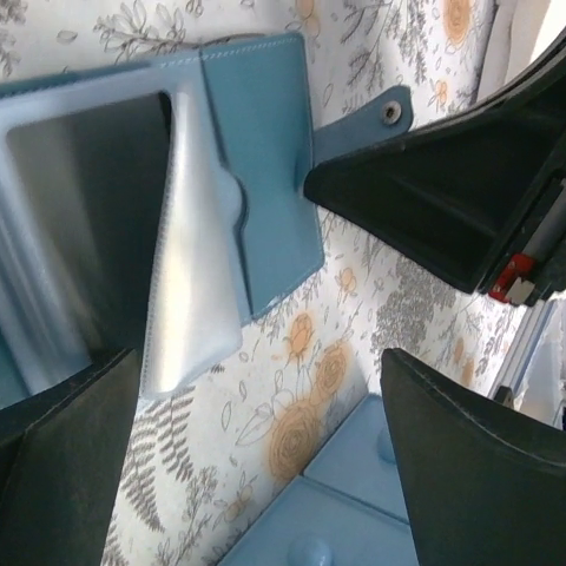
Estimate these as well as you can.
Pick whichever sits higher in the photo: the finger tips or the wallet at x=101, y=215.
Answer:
The wallet at x=101, y=215.
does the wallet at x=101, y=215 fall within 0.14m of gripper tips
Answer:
Yep.
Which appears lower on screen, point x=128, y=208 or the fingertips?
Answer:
The fingertips.
